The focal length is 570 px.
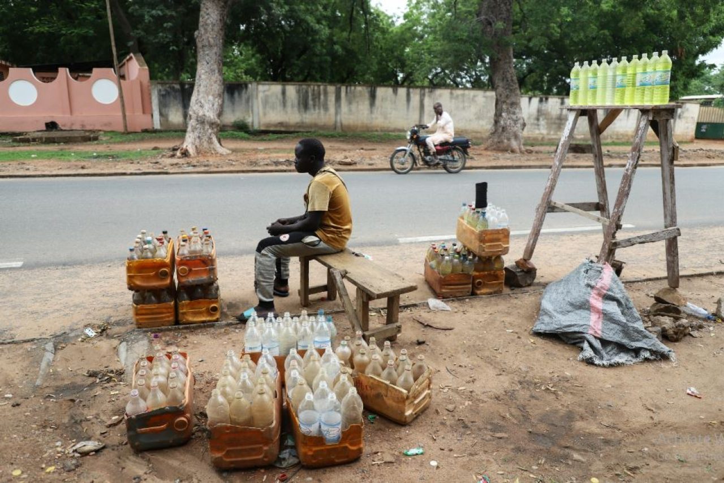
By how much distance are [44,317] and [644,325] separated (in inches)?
210

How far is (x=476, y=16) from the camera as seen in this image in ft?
60.4

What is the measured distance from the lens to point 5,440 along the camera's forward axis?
10.9ft

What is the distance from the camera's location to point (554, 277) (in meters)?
6.43

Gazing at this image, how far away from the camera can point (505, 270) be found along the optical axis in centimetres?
607

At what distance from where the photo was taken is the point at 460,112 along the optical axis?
81.3 ft

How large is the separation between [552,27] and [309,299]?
22.0 meters

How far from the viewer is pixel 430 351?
181 inches

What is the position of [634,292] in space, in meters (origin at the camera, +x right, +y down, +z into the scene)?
(2.87, 0.54, 5.96)

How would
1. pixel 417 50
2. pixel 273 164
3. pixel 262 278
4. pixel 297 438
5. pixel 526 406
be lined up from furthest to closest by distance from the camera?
1. pixel 417 50
2. pixel 273 164
3. pixel 262 278
4. pixel 526 406
5. pixel 297 438

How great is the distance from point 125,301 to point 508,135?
16.0m

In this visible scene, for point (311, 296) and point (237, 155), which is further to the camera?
point (237, 155)

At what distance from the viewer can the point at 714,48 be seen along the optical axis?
24.1m

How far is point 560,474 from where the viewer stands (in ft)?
10.3

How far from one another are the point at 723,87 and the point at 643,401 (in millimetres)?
53498

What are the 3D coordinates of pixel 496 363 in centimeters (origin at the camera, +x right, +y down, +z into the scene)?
(105, 95, 441)

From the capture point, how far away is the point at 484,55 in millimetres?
17953

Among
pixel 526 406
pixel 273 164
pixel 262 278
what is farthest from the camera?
pixel 273 164

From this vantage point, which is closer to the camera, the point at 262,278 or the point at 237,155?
the point at 262,278

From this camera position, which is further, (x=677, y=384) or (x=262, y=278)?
(x=262, y=278)

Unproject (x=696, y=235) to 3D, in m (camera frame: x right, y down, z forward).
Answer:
(5.11, -0.09, 8.66)

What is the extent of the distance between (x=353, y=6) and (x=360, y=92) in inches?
146

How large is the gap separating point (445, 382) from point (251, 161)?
39.4ft
